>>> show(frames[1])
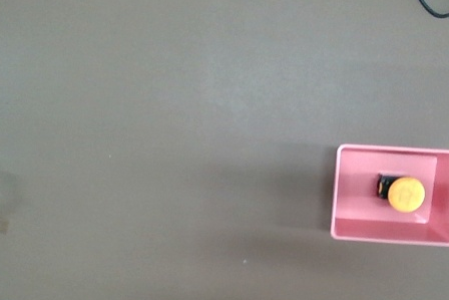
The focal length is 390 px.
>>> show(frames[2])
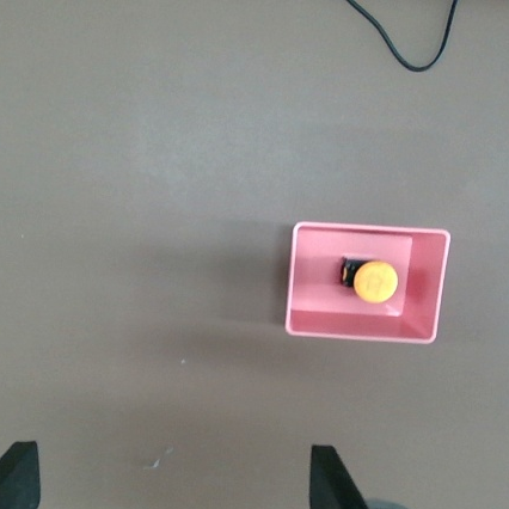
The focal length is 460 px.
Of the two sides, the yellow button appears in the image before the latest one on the right.
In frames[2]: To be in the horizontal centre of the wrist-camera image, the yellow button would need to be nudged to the left.
